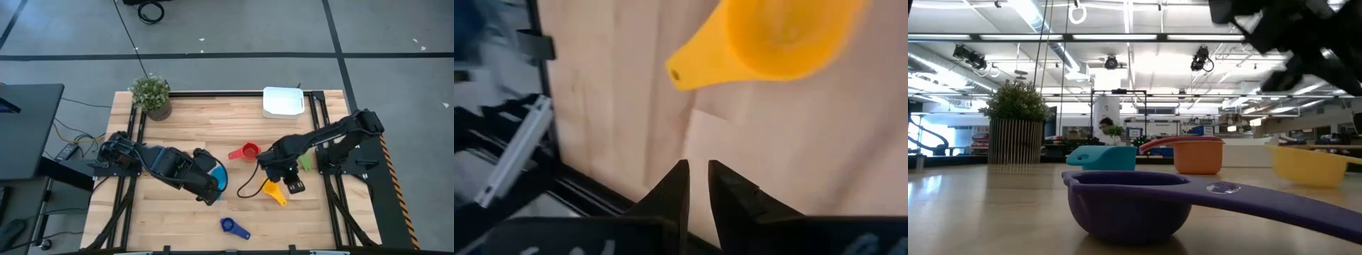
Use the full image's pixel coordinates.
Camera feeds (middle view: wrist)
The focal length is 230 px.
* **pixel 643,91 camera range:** 0.23 m.
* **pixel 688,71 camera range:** 0.18 m.
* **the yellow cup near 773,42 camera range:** 0.14 m.
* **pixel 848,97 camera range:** 0.15 m.
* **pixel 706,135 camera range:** 0.22 m.
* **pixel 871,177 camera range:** 0.17 m.
